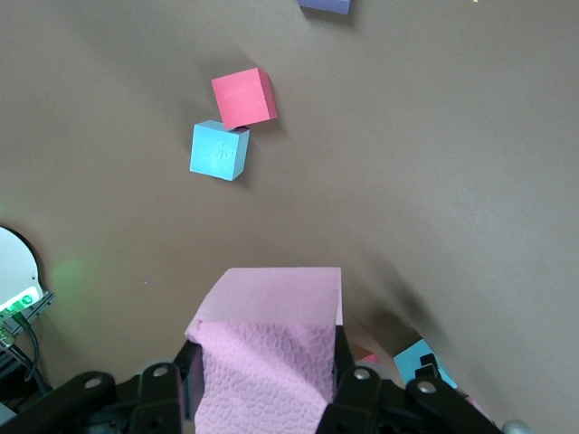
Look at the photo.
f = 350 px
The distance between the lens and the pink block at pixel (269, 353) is 13.3 centimetres.
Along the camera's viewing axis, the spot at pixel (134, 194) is 54.8 centimetres out.
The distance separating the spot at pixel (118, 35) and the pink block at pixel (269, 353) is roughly 50.5 centimetres.
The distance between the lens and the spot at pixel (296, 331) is 13.0 centimetres.
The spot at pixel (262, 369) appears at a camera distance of 13.4 centimetres.
